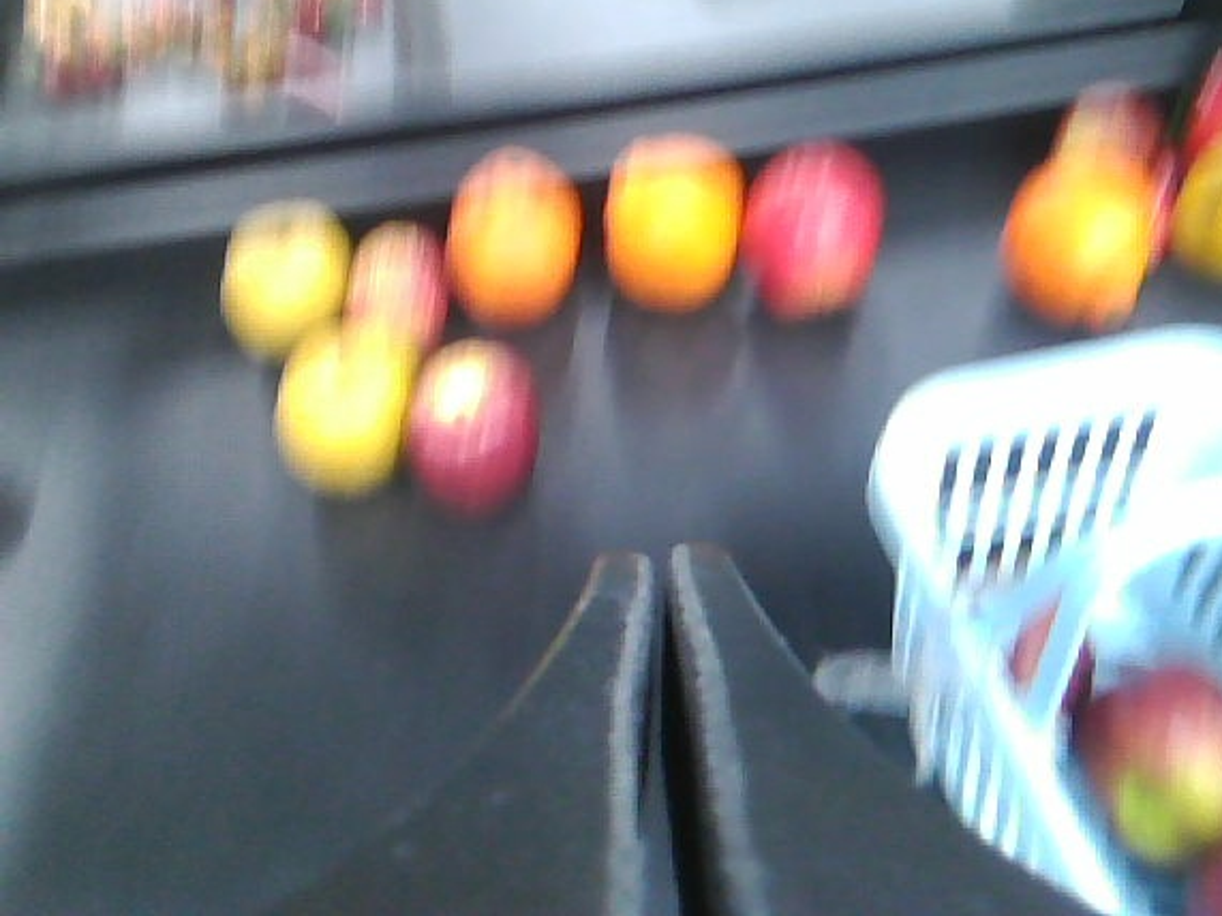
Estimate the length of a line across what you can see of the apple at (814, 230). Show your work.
Actual span ≈ 9.6 cm
Endpoints: (743, 230), (882, 230)
Span in the image = 882 - 743 = 139 px
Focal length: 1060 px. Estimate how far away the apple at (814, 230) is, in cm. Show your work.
Depth = focal length · actual span / span in the image = 1060 · 9.6 / 139 = 73.2 cm
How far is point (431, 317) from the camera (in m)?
0.700
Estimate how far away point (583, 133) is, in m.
0.846
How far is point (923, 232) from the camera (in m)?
0.838
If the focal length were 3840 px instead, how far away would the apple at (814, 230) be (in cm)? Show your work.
Depth = focal length · actual span / span in the image = 3840 · 9.6 / 139 = 265.2 cm
